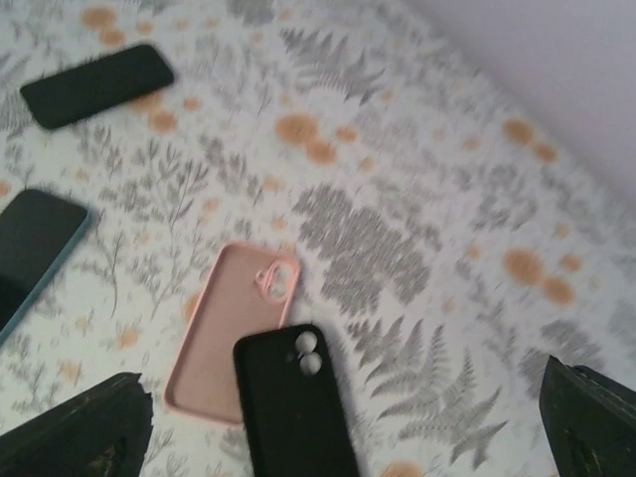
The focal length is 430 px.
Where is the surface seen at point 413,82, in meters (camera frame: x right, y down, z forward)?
(0.120, -0.193, 0.524)

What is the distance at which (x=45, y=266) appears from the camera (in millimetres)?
380

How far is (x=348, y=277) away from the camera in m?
0.399

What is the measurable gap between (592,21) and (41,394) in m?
0.597

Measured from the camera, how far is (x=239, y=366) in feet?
1.124

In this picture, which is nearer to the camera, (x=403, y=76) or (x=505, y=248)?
(x=505, y=248)

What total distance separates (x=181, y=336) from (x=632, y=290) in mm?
439

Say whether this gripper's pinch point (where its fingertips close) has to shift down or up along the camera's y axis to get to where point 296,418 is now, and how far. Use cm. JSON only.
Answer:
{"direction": "down", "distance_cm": 10.7}

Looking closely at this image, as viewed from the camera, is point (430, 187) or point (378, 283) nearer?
point (378, 283)

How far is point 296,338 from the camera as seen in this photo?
14.23 inches

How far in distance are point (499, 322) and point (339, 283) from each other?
15.4 cm

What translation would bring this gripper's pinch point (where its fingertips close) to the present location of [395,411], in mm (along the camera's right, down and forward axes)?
(56, 109, 253)

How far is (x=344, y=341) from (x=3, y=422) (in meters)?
0.265

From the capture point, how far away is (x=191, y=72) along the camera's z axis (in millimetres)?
506

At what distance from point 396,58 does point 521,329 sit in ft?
1.196

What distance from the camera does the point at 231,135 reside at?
46.7 cm

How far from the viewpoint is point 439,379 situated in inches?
14.23

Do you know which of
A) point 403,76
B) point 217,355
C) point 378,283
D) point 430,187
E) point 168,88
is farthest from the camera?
point 403,76

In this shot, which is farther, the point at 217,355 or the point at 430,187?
the point at 430,187

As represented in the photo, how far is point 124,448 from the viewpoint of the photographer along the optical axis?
0.089 m

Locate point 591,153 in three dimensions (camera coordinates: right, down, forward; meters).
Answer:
(0.318, -0.098, 0.472)

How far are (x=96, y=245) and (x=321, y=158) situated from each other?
23.3 centimetres

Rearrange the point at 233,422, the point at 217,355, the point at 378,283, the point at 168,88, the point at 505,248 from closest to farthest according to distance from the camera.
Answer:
1. the point at 233,422
2. the point at 217,355
3. the point at 378,283
4. the point at 505,248
5. the point at 168,88

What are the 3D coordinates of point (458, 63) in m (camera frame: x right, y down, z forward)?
(0.185, -0.230, 0.548)

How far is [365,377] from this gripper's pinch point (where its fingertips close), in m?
0.279

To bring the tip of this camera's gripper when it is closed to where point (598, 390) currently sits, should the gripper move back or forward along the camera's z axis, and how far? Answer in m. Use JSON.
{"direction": "back", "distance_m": 0.019}

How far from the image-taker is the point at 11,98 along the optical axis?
0.470 meters
